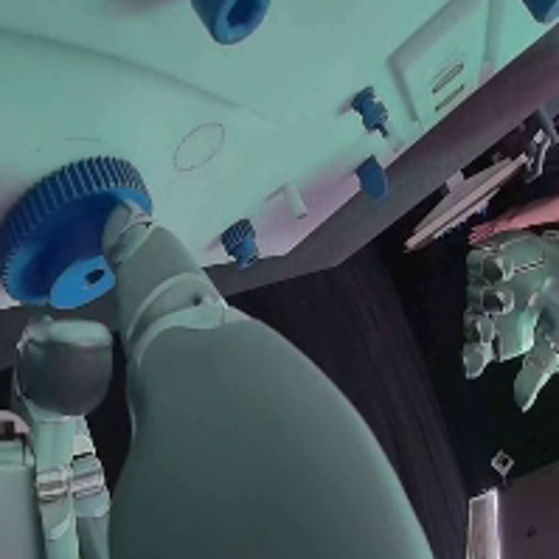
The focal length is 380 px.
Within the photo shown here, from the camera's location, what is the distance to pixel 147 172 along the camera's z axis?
137mm

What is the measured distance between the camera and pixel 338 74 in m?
0.17

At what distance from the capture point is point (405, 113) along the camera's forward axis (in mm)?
263

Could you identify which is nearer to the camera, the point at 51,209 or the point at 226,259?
the point at 51,209

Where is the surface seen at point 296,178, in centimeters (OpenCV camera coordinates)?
(1.2, -5.0, 24.3)

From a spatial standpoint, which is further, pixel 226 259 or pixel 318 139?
pixel 226 259

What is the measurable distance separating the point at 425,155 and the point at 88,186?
39.4 centimetres

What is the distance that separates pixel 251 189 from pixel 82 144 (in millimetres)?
121

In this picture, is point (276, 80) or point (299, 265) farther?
point (299, 265)

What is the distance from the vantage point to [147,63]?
81mm

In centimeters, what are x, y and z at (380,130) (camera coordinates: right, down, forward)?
(5.4, -6.1, 19.8)

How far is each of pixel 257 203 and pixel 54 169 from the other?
14.7 cm

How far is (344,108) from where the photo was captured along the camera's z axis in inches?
7.85

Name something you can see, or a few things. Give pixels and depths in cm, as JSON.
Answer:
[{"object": "gear", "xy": [68, 231], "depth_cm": 11.1}]

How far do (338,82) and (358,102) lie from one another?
1.10 inches

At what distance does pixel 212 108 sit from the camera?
0.434ft

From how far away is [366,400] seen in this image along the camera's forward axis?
1481 millimetres

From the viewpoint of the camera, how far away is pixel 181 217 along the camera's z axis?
18.6cm
